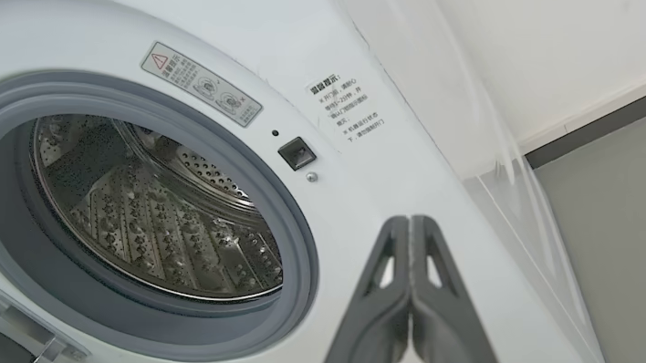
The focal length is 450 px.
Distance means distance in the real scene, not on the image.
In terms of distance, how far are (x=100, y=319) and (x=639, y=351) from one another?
25.98 inches

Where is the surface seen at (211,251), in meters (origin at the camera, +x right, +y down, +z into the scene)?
(-0.197, 0.126, 0.850)

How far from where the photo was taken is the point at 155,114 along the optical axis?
14.48 inches

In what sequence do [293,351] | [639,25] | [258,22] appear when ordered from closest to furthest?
[258,22], [293,351], [639,25]

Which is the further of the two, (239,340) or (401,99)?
(239,340)

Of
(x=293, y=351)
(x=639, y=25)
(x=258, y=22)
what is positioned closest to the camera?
(x=258, y=22)

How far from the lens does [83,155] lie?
0.772 meters

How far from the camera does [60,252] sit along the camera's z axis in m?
0.569

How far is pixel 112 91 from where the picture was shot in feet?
1.196

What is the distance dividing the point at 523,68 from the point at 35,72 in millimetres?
778

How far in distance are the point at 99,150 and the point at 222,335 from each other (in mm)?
418

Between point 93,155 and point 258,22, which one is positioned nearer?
point 258,22

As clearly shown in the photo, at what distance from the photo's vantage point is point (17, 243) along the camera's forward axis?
51.7 centimetres

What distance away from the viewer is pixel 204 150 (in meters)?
0.374

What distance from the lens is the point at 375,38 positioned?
0.996 feet

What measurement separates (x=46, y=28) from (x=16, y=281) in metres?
0.302

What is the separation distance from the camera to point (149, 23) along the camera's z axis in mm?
328

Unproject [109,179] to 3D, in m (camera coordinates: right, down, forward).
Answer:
(-0.348, -0.002, 0.812)

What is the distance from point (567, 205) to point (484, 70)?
312mm

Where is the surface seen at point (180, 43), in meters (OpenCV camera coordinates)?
(-0.095, -0.094, 0.331)

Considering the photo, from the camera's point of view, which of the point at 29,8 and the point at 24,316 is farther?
the point at 24,316

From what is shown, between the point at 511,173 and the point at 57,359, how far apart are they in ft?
1.963

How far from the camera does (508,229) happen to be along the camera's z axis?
15.46 inches
